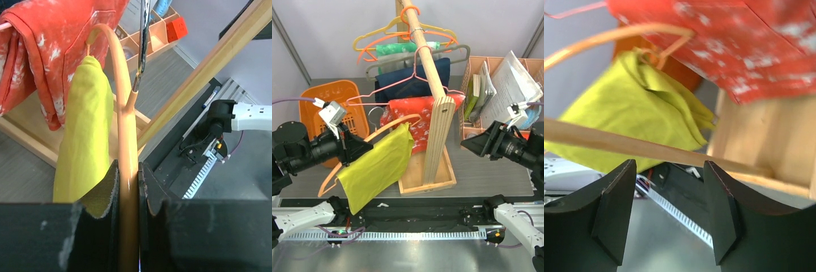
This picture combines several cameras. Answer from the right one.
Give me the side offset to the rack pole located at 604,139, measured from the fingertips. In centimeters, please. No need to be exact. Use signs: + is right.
-5
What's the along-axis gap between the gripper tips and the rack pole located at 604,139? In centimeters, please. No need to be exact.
3
